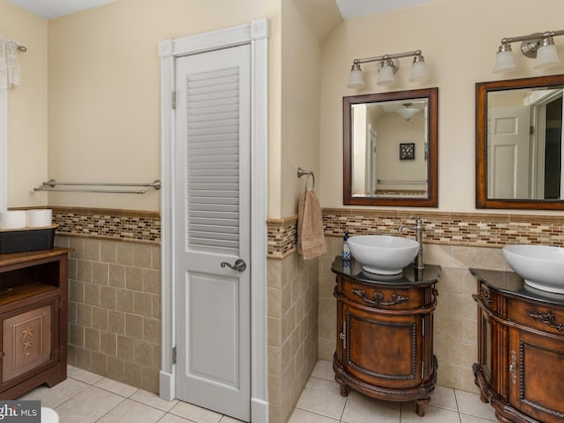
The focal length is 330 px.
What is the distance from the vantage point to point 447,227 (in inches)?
80.5

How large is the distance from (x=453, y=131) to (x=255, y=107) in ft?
4.14

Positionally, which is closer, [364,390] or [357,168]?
[364,390]

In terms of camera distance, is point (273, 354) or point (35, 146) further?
point (35, 146)

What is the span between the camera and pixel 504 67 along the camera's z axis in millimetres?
1759

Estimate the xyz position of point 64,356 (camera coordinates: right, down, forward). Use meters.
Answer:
(-1.43, 0.96, 2.18)

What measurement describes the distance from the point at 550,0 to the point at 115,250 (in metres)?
2.99

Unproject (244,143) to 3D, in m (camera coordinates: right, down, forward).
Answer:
(-0.20, -0.36, 1.73)

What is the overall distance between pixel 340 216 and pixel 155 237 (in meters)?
1.24

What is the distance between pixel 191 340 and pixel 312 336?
85 cm

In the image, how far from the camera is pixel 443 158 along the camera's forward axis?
2048 millimetres

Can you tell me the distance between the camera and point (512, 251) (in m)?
1.74

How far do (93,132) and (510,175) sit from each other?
265 cm

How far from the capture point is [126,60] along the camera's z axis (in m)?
2.06

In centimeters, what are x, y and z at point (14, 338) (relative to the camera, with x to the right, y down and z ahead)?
(-153, 73, 190)

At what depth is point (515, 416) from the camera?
5.03ft

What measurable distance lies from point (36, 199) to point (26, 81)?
0.80 m

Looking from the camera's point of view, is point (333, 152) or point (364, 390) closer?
point (364, 390)

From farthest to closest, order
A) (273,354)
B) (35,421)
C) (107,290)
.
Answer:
1. (107,290)
2. (273,354)
3. (35,421)

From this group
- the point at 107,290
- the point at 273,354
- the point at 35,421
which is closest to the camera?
the point at 35,421

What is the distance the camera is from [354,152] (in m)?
2.27

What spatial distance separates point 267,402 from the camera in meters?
1.75

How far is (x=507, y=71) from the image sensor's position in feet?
6.05
